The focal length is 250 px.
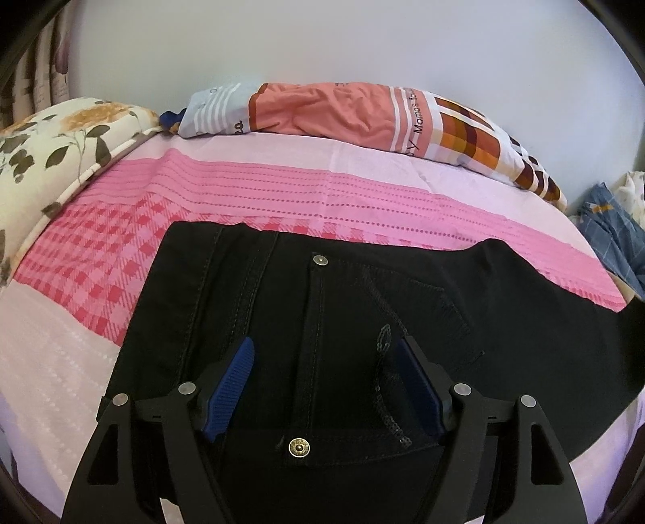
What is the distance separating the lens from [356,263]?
173 millimetres

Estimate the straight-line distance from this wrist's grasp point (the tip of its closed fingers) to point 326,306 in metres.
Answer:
0.021

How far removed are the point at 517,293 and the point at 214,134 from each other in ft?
1.791

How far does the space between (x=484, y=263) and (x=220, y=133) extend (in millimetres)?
491

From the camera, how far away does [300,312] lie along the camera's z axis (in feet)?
0.450

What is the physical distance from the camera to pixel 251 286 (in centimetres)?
13.9

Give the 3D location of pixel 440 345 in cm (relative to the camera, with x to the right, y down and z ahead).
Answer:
(7.6, 4.7, 14.4)

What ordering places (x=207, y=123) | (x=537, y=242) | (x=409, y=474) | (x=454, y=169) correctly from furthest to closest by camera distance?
(x=454, y=169) → (x=207, y=123) → (x=537, y=242) → (x=409, y=474)

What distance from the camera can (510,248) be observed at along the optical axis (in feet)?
0.711

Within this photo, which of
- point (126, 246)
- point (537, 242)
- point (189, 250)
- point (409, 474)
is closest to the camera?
point (409, 474)

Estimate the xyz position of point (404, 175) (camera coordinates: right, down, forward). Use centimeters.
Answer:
(13.0, -15.8, 36.3)

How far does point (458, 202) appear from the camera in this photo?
0.332 metres

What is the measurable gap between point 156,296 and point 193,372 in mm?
48

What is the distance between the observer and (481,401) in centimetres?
6.2

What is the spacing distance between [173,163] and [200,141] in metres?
0.150

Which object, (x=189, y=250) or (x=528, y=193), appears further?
(x=528, y=193)

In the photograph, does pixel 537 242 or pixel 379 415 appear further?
pixel 537 242

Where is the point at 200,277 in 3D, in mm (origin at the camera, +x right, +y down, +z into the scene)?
(-70, 2, 131)

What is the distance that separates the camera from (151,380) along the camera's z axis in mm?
93

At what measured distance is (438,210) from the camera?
0.996ft

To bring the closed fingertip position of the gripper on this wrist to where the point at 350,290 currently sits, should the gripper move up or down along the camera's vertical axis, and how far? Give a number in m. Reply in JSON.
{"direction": "up", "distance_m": 0.024}

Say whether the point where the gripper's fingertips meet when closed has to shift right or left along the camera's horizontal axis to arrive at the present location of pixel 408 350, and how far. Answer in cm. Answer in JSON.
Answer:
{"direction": "right", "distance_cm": 3.7}

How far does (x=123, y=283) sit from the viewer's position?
14.8cm

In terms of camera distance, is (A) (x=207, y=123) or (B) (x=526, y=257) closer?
(B) (x=526, y=257)

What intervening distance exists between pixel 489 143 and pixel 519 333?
468 mm

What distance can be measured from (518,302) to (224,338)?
0.789ft

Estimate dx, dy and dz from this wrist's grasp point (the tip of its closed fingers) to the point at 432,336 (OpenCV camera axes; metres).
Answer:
(0.071, 0.006, 0.016)
